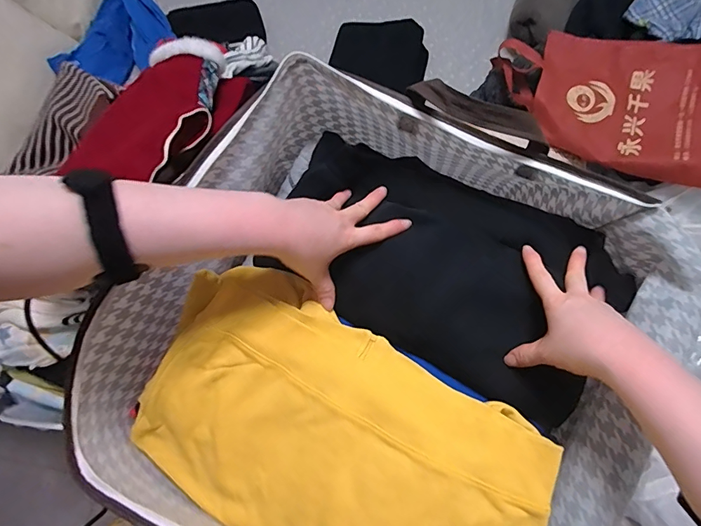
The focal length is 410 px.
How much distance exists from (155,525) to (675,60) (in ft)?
3.872

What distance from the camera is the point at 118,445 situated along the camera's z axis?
17.71 inches

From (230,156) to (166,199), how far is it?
0.140 meters

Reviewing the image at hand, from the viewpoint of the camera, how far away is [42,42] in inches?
46.39

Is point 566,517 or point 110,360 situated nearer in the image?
point 566,517

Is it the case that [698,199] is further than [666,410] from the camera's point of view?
Yes

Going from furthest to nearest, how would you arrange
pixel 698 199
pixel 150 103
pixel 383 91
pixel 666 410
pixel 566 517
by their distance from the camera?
pixel 698 199
pixel 150 103
pixel 383 91
pixel 566 517
pixel 666 410

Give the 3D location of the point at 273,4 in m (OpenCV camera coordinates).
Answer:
(-0.238, -0.823, 1.331)

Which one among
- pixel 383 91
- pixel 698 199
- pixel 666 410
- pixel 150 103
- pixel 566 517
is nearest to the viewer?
pixel 666 410

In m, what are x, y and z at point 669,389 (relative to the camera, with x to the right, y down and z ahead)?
(0.211, 0.083, 0.250)

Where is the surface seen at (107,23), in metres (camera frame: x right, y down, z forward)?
(-0.663, -0.661, 1.200)

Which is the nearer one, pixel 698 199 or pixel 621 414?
pixel 621 414

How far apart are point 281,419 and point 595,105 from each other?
0.893 meters

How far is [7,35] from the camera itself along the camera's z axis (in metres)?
1.142

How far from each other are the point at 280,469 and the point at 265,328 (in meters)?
0.135

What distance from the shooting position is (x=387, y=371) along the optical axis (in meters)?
0.405

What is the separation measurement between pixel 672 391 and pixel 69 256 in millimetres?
410

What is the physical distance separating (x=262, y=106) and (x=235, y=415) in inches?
12.50

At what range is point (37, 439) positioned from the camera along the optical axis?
152.2 cm

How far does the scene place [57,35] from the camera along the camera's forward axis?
46.77 inches

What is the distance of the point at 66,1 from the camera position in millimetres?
1170

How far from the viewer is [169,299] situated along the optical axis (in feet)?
1.596

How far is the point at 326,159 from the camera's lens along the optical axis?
0.493m
